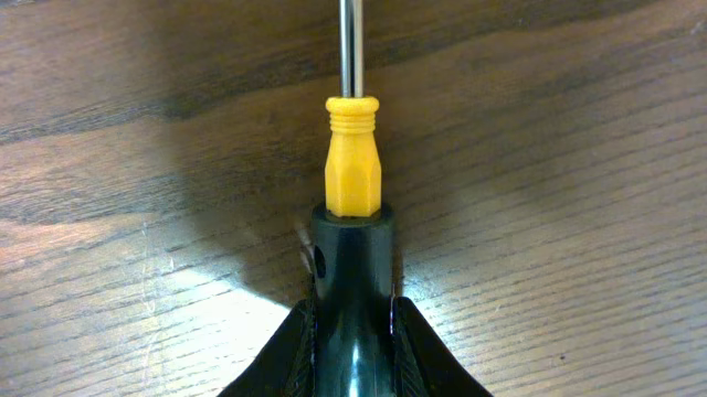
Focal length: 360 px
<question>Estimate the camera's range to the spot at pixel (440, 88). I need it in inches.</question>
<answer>3.2 in</answer>
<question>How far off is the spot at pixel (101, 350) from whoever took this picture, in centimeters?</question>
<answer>10.1 cm</answer>
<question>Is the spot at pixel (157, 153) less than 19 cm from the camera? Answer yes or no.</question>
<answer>yes</answer>
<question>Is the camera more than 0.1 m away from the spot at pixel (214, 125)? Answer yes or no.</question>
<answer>no</answer>
